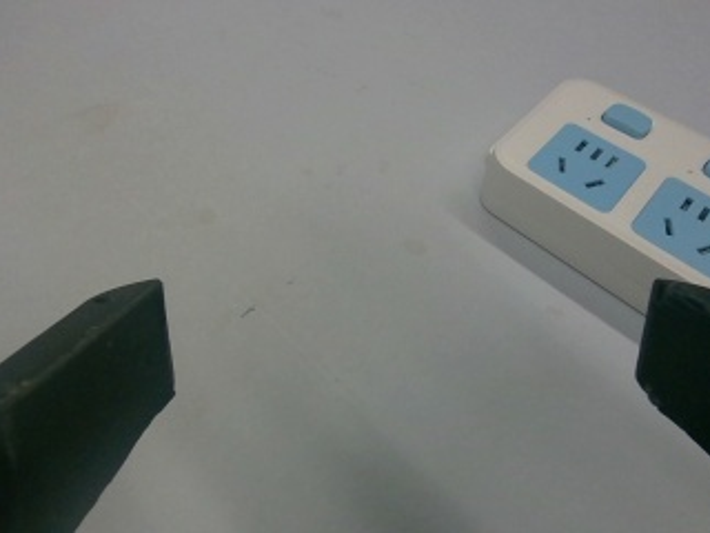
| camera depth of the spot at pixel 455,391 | 165 mm |
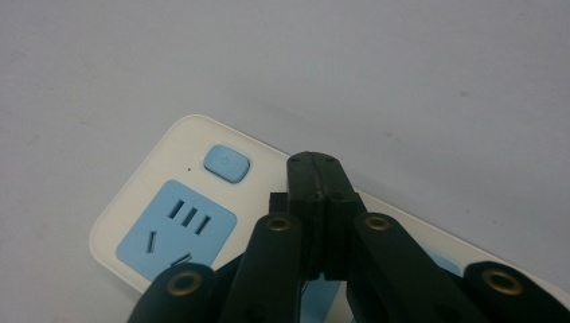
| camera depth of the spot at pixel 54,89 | 176 mm |
